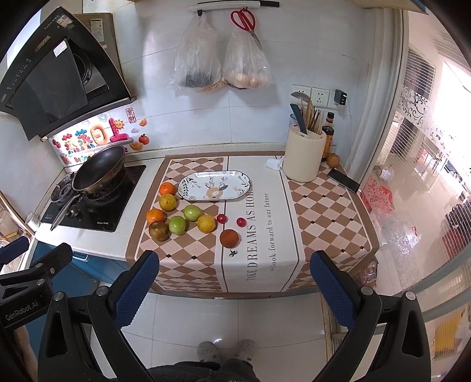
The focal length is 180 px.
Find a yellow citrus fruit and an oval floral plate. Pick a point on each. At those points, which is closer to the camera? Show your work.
Yellow citrus fruit: pixel (206, 223), depth ≈ 54.5 cm
Oval floral plate: pixel (210, 184), depth ≈ 70.4 cm
Compare the depths: 54.5 < 70.4
Closer: yellow citrus fruit
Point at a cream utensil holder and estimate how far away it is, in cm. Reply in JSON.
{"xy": [303, 154], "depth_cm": 61.4}
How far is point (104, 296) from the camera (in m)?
0.060
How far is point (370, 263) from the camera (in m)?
0.878
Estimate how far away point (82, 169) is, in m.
0.654
